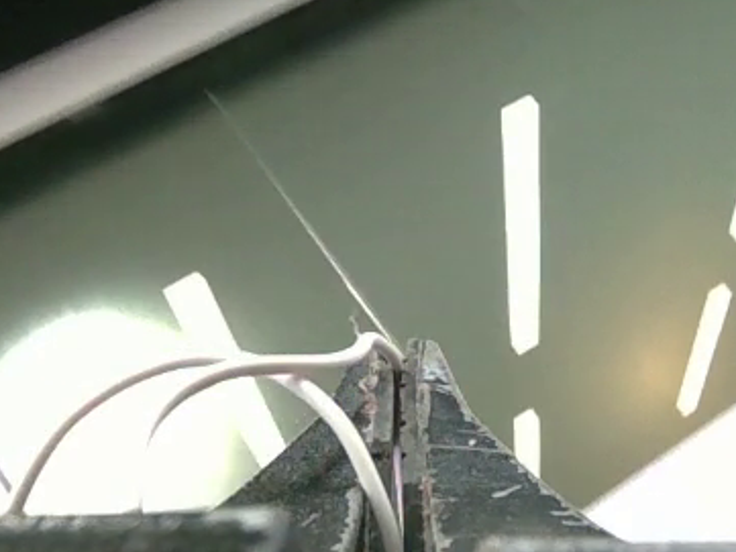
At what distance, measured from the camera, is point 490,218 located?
1092mm

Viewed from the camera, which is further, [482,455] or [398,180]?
[398,180]

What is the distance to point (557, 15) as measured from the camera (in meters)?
1.30

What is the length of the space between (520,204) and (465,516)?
1.04m

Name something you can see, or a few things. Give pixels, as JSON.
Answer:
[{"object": "white cable", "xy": [225, 369]}]

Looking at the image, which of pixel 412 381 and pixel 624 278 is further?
pixel 624 278

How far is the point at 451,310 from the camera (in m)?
1.02

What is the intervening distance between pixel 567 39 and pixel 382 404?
123.8 centimetres

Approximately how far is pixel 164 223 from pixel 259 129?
19.4 cm

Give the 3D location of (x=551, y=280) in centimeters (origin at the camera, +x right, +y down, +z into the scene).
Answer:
(21.5, 0.4, 102.4)

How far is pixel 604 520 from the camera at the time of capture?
30.82 inches

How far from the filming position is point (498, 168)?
1141mm

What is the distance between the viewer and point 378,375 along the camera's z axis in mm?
125

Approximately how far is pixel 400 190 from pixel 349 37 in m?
0.32

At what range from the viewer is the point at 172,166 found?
1.23 m

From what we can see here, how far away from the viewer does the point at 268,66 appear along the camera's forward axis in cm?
131.6

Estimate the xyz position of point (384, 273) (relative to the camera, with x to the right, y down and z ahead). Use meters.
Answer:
(0.021, -0.003, 1.068)

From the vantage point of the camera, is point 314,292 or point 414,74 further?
point 414,74
